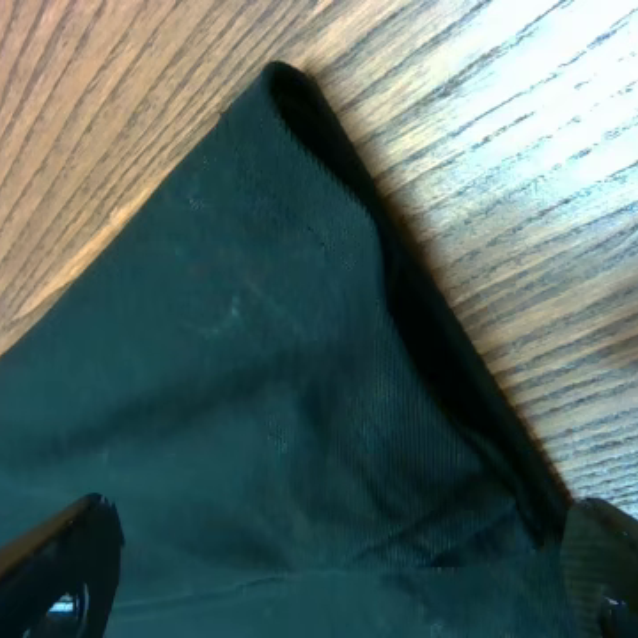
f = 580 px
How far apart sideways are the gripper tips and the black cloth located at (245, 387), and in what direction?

Left by 0.027 metres

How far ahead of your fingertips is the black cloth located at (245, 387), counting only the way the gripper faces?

0.065 metres

